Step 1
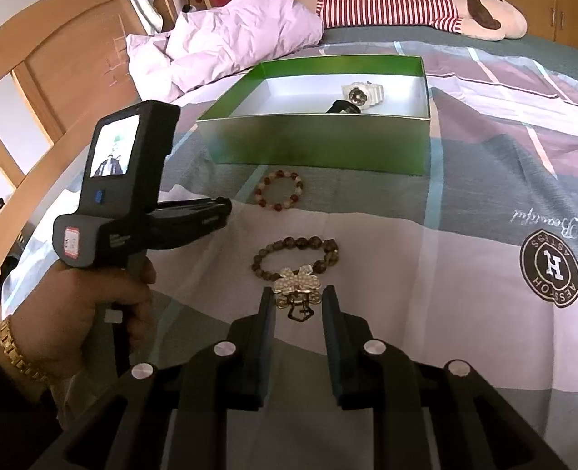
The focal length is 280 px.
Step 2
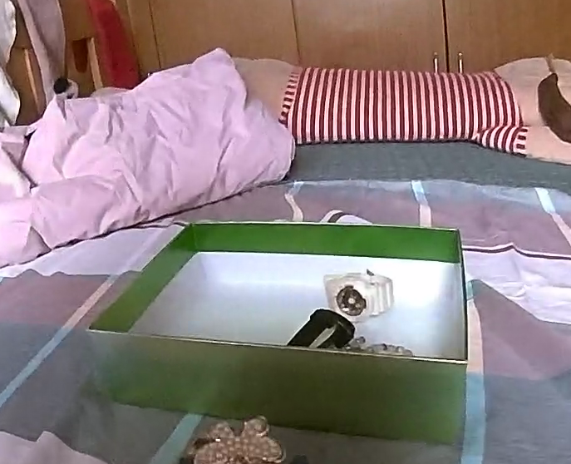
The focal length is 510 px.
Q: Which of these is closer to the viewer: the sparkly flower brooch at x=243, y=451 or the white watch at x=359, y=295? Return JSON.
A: {"value": "sparkly flower brooch"}
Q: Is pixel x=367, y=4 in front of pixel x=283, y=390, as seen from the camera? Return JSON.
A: {"value": false}
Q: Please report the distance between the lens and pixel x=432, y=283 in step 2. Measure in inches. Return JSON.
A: {"value_in": 18.8}
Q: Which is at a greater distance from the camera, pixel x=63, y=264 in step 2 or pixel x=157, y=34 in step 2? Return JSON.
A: {"value": "pixel x=157, y=34 in step 2"}
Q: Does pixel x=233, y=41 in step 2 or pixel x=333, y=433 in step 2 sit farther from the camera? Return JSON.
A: {"value": "pixel x=233, y=41 in step 2"}
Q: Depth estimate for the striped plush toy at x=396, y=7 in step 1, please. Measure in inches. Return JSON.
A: {"value_in": 26.8}
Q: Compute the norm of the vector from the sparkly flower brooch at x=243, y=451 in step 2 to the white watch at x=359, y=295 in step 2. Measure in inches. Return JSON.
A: {"value_in": 13.5}
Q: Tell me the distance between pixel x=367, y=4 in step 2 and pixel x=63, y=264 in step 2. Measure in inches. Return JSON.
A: {"value_in": 38.8}
